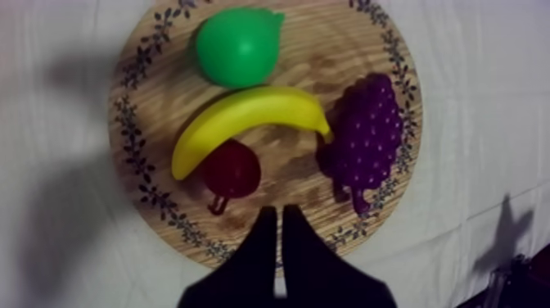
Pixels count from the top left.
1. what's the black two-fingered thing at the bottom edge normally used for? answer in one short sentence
it's used for gripping and picking up objects.
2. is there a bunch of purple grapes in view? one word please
yes
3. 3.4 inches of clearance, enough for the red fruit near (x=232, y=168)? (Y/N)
Y
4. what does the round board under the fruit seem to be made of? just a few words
wood, or something wood-patterned
